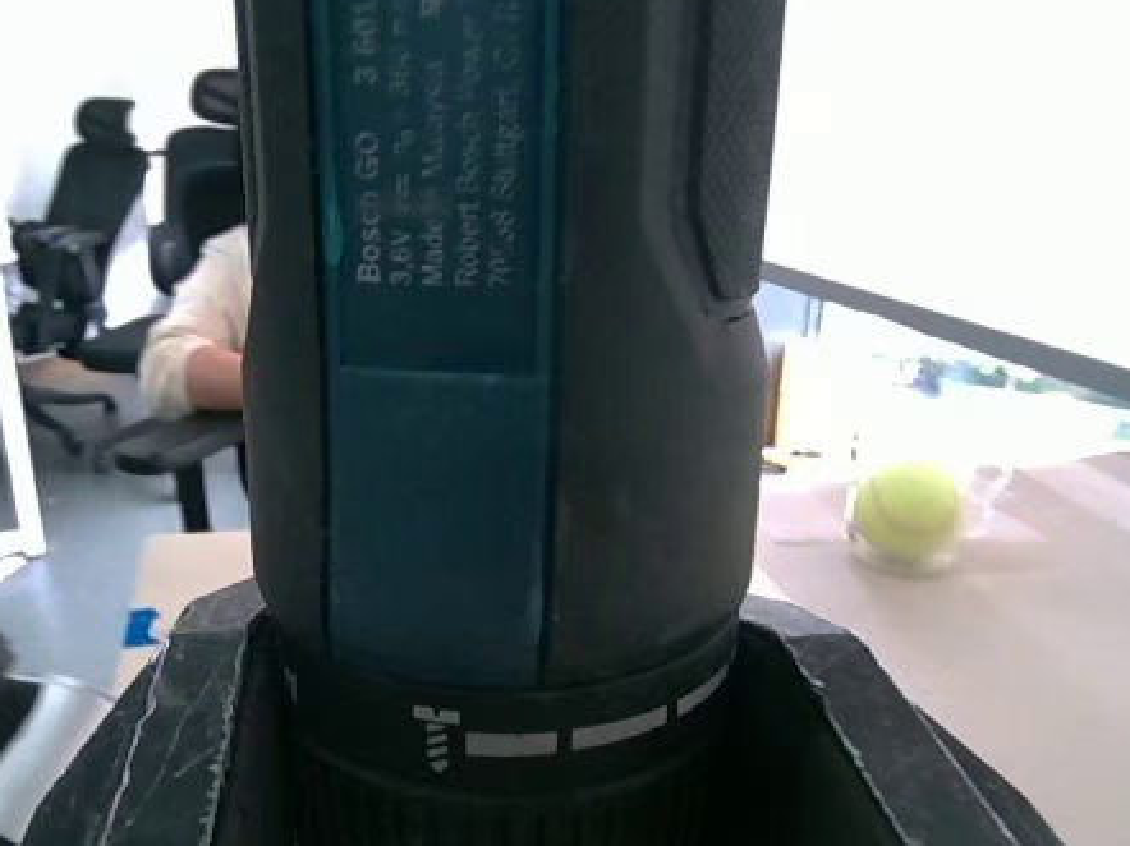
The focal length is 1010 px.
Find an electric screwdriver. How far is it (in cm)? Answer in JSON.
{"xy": [510, 90], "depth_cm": 5.8}
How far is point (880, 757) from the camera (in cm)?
6.5
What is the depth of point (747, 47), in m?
0.06
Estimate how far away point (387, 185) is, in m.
0.06
